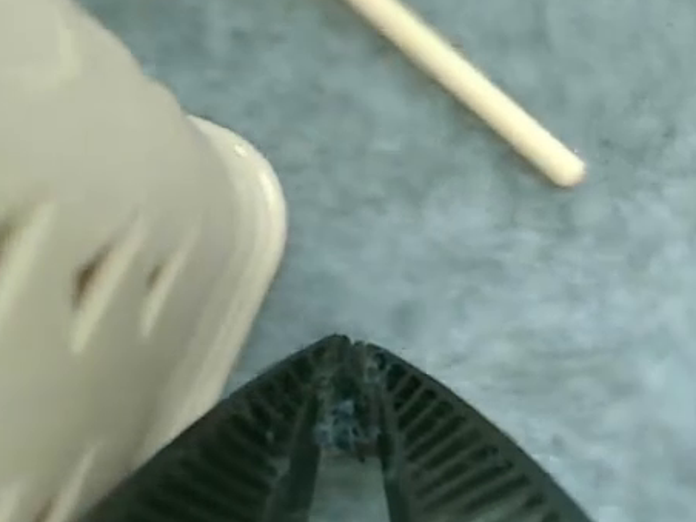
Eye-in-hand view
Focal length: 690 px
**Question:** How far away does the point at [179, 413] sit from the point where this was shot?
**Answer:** about 4.7 inches

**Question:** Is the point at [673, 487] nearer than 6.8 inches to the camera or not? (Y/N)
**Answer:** Y

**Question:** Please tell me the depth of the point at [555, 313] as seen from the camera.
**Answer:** about 4.7 inches

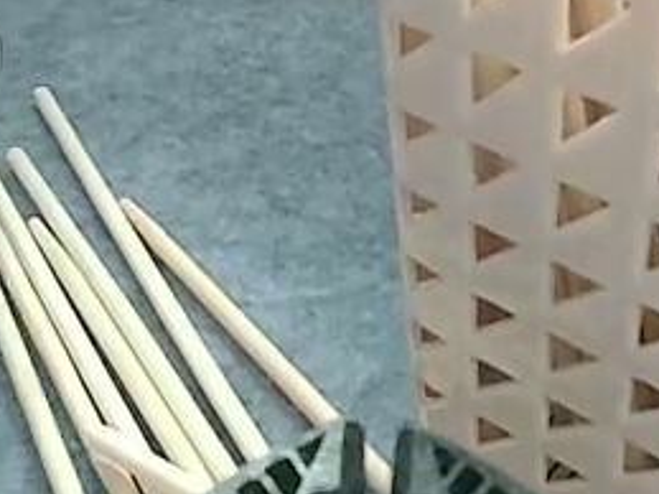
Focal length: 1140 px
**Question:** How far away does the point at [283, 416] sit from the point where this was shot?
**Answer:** about 10.3 inches

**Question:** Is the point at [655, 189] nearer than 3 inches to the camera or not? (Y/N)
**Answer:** N

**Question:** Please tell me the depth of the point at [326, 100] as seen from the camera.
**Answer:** about 14.3 inches

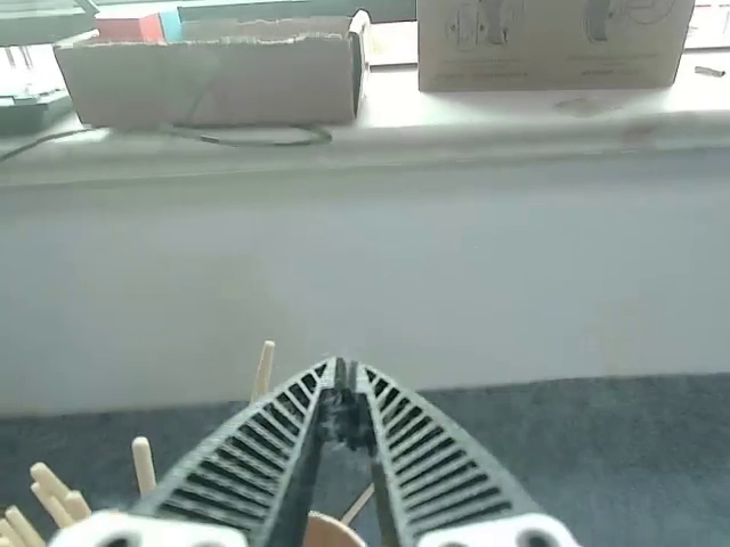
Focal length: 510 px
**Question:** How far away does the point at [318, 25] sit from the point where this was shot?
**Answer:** about 16.2 inches

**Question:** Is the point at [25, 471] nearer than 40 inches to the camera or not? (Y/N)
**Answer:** Y

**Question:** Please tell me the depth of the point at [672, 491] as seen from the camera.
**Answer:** about 15.6 inches

